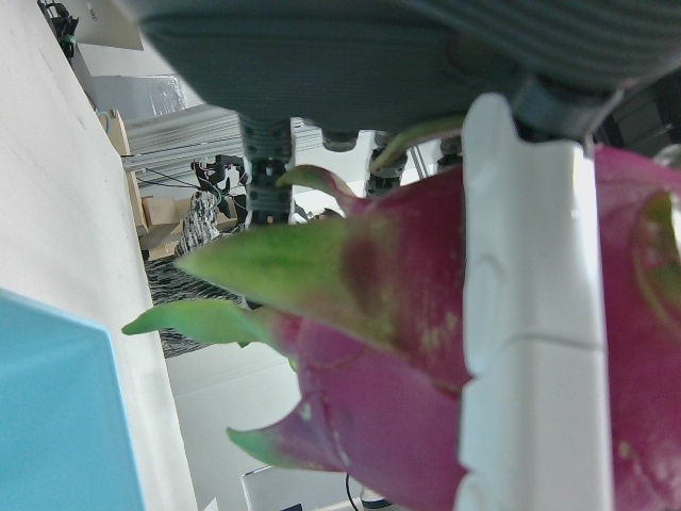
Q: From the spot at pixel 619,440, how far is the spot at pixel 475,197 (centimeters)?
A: 4.6 cm
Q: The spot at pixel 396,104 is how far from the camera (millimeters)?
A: 94 mm
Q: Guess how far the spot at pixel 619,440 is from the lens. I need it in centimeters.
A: 7.9 cm
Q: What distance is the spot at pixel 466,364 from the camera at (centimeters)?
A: 8.7 cm
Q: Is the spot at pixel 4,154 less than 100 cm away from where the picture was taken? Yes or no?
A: yes
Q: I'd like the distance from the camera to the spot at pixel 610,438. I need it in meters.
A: 0.076 m
